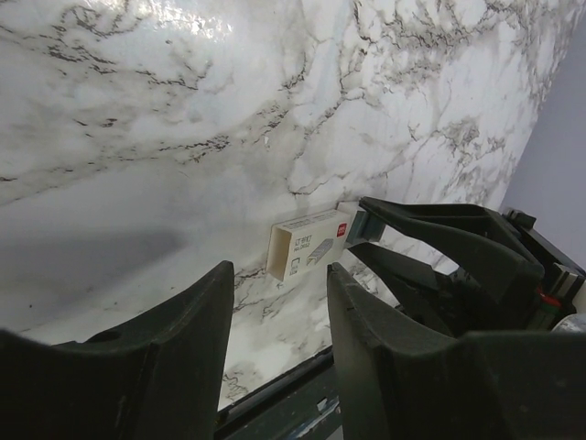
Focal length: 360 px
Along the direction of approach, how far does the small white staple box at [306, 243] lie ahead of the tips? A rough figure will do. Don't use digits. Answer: Four centimetres
